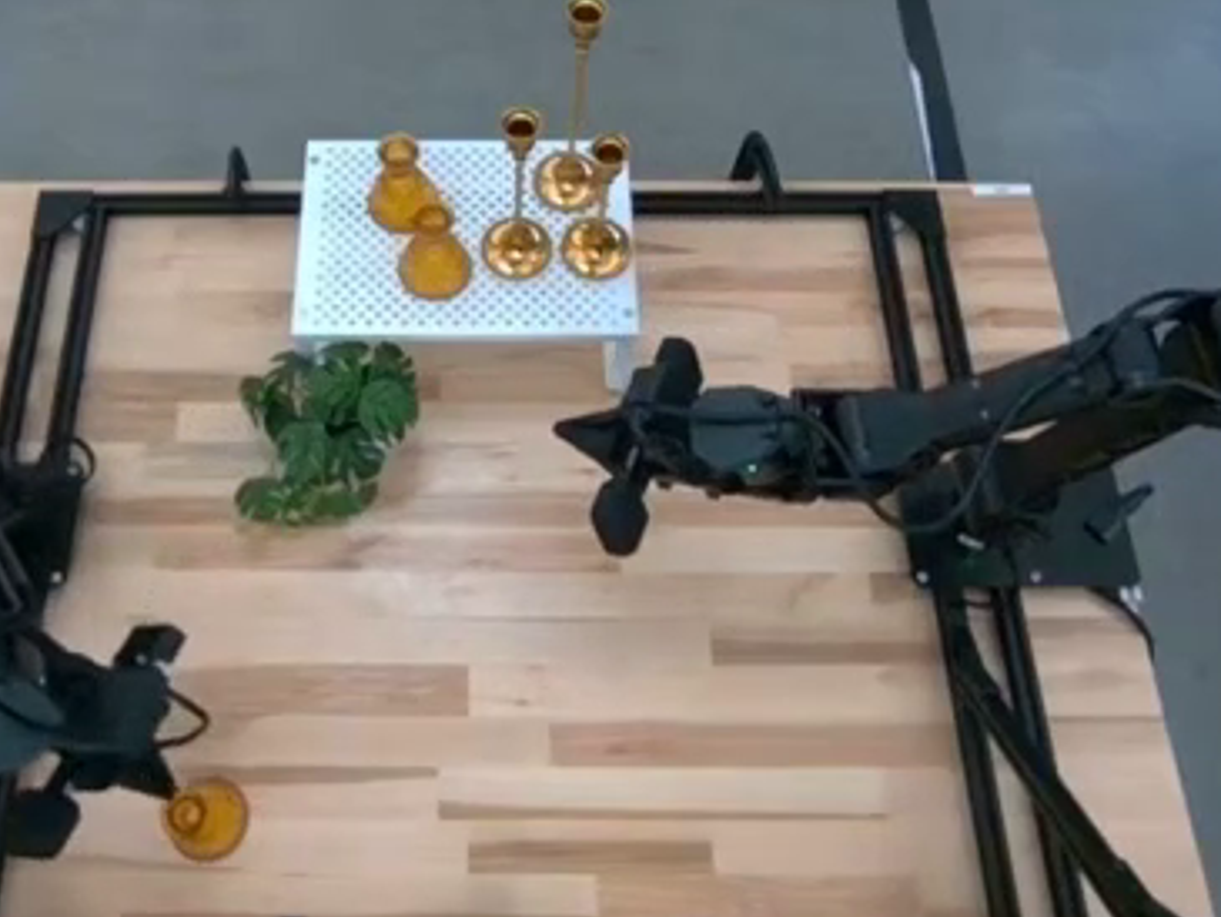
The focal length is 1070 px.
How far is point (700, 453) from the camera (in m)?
0.817
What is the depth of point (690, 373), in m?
0.898
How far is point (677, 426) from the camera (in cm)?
81.4
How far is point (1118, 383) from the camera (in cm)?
67.7
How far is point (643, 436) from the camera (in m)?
0.794
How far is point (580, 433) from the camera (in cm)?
89.3
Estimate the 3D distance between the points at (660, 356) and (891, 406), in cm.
19.3
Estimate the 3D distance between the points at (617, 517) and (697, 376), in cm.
17.0
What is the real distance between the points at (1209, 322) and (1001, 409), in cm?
14.1
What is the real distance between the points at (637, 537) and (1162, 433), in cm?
38.6
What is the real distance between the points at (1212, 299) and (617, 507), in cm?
42.3
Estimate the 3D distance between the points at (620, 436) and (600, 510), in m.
0.076
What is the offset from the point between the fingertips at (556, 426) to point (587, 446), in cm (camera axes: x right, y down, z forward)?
2.4, 1.5, -2.0
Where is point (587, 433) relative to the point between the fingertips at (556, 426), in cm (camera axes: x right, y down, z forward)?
2.3, 0.3, -3.0
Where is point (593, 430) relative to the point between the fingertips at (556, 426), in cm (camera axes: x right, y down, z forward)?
2.8, 0.0, -3.1
